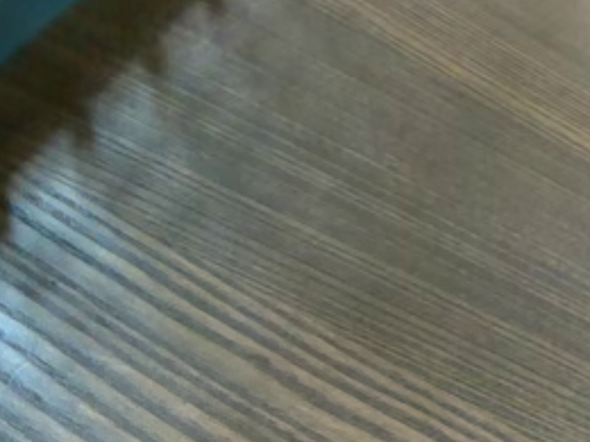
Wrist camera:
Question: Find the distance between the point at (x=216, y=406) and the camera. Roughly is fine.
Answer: 20 cm

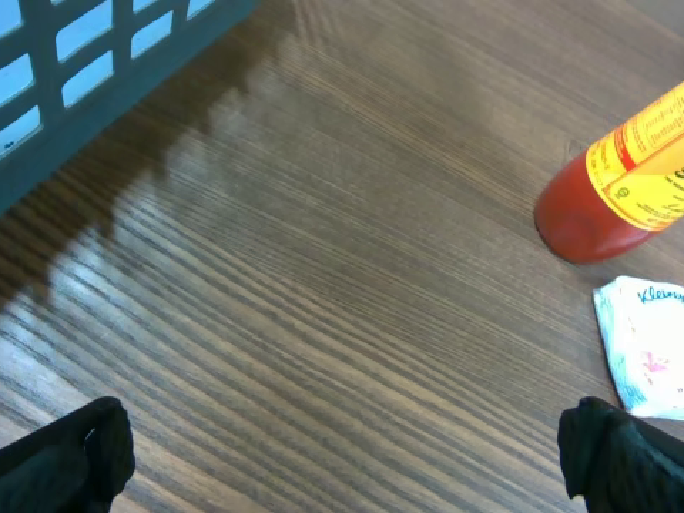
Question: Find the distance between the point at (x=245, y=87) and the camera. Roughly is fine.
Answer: 27 cm

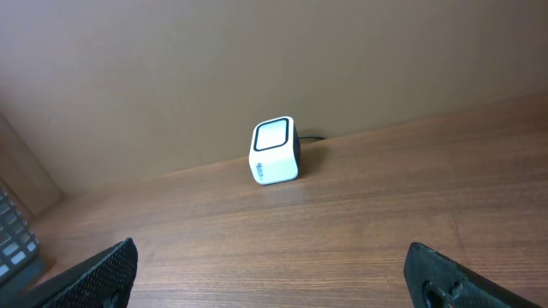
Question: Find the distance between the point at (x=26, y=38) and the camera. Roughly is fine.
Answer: 68 cm

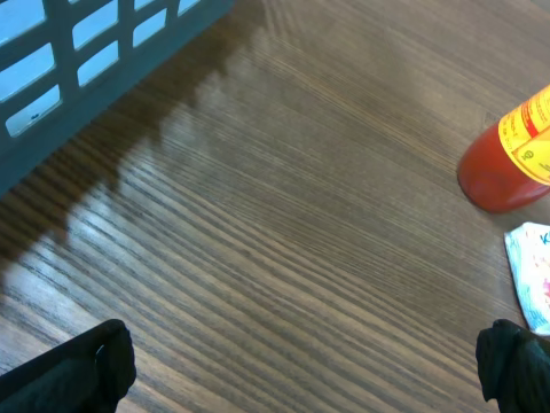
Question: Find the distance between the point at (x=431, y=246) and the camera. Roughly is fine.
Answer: 24 cm

